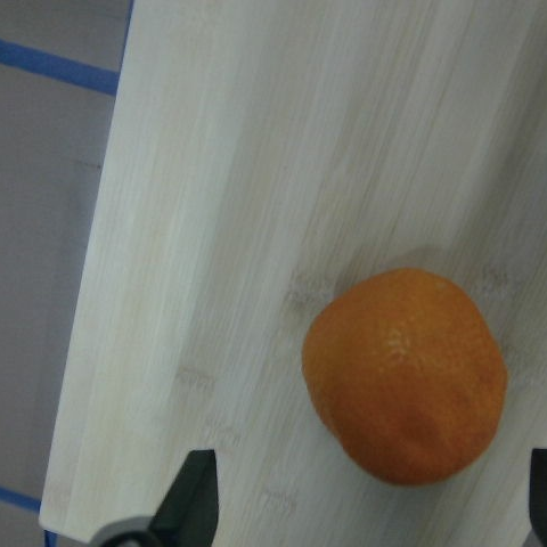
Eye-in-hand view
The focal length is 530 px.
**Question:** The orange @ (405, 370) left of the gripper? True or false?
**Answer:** False.

